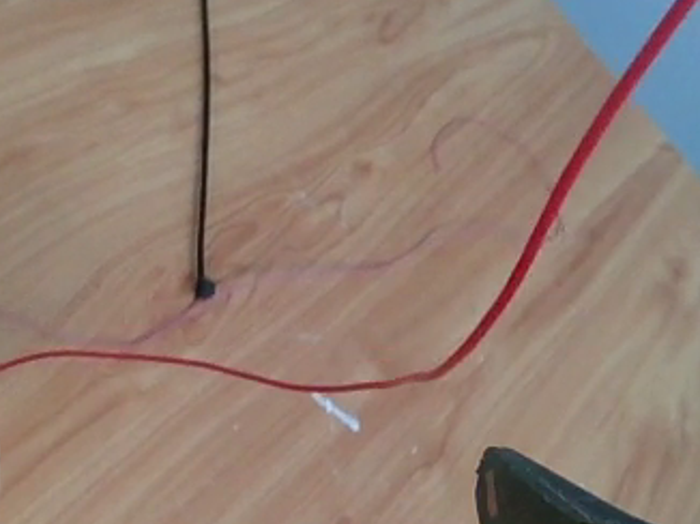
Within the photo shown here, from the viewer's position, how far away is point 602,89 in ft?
1.972

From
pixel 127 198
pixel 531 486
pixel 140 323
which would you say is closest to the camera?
pixel 531 486

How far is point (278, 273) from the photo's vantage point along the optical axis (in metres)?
0.365

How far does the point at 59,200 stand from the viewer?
319 mm

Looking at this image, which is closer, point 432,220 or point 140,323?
point 140,323

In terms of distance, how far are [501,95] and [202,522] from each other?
0.337m

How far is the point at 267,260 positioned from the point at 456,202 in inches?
5.18

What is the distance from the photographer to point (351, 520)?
326 millimetres

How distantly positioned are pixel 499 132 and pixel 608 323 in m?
0.125

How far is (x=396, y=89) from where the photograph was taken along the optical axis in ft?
1.554

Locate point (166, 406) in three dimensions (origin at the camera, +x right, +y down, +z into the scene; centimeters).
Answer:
(-6.8, 5.4, 30.4)

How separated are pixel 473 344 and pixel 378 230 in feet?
0.231

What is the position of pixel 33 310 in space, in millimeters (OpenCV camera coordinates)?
(-114, 17, 291)

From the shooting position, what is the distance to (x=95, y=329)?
30.2 cm

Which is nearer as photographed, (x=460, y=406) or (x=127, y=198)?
(x=127, y=198)

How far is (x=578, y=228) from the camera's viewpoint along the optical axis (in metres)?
0.508

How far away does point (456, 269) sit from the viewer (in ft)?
1.417

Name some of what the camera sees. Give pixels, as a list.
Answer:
- red strand (245,379)
- zip tie (207,93)
